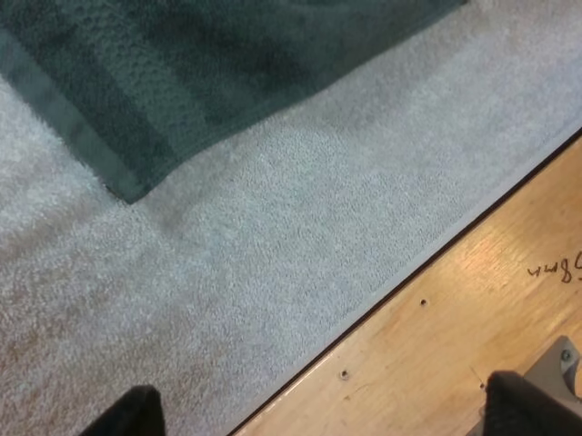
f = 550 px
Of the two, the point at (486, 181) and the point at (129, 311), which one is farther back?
The point at (486, 181)
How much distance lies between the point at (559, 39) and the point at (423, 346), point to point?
0.230 m
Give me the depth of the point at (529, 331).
0.371 m
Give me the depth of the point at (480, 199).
0.364 m
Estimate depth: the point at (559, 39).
0.383 m
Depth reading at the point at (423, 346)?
0.348 m
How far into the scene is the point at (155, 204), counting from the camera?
0.307 m
